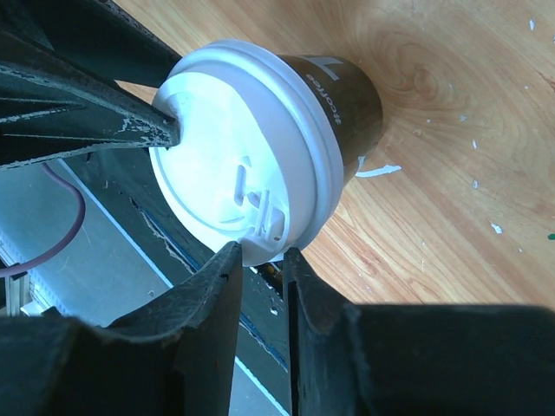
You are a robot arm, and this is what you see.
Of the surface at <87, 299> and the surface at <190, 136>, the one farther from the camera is the surface at <87, 299>.
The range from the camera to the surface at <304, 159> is 13 cm.
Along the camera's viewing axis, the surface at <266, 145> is 12 cm out.
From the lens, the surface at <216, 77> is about 12 cm away.
